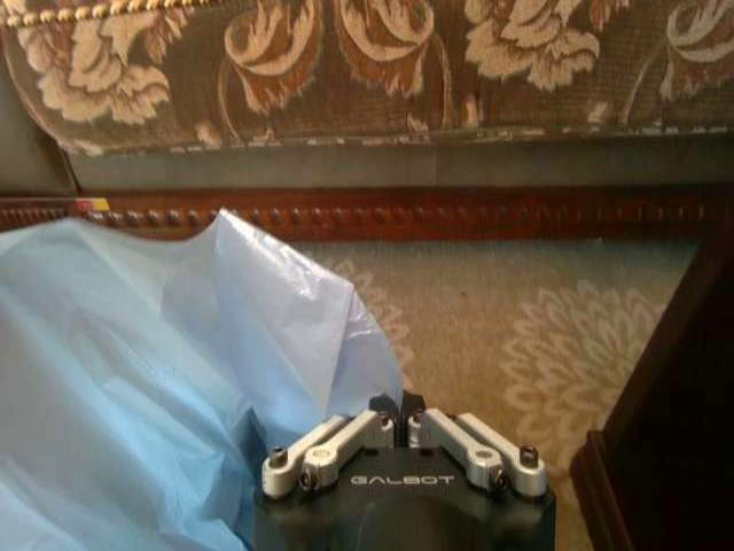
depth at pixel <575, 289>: 74.8 cm
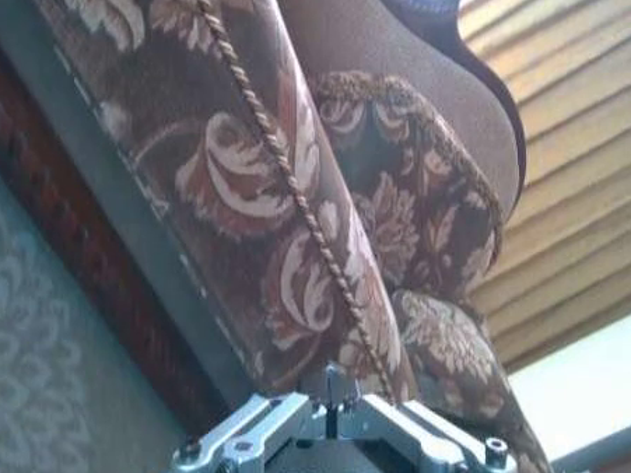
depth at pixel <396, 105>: 123.5 cm
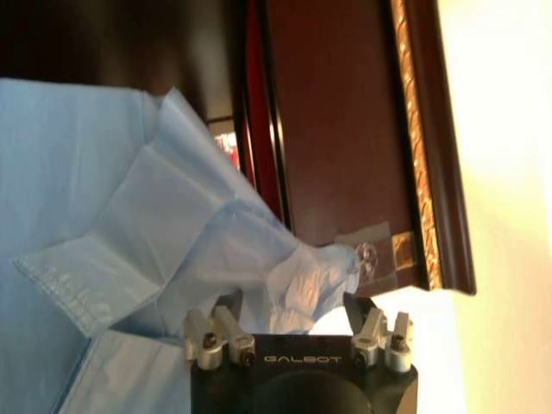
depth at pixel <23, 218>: 22.2 cm
